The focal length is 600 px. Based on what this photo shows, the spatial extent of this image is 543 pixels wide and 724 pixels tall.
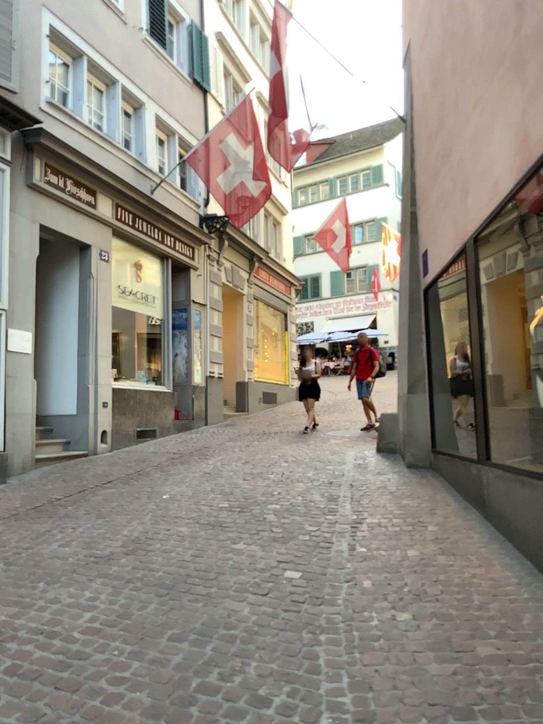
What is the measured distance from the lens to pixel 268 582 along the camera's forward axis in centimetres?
346

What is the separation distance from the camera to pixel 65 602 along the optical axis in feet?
10.2

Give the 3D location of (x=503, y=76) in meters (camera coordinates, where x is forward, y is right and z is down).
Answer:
(3.91, 1.52, -1.81)

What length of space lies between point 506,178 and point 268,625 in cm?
313

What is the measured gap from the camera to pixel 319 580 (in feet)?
11.5

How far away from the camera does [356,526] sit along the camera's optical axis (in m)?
4.53

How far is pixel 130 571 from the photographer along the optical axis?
3.58 m

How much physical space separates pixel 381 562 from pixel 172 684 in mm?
1737

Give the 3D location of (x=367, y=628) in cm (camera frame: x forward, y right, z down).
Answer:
(290, 47, 133)

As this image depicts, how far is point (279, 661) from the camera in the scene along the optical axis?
2.60 metres

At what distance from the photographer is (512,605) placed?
10.2 feet

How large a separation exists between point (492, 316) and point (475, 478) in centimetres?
130

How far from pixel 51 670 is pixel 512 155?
12.8 ft

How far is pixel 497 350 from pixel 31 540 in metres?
3.72

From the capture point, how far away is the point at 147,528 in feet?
14.5

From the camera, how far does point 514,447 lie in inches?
172

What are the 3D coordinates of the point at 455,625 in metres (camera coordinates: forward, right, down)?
(2.91, 0.90, 1.32)
